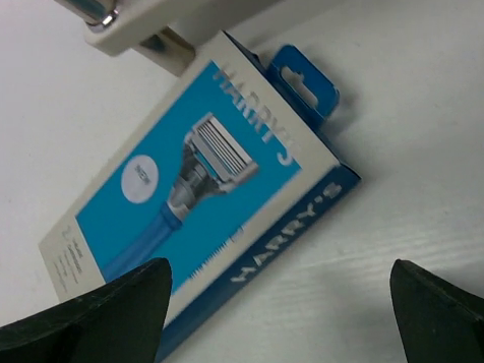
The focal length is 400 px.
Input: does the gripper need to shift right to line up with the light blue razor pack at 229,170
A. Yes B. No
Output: B.
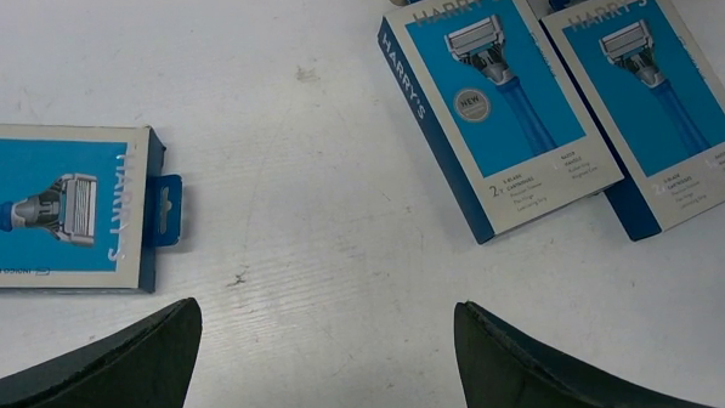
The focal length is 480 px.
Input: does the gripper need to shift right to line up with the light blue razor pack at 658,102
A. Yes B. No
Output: A.
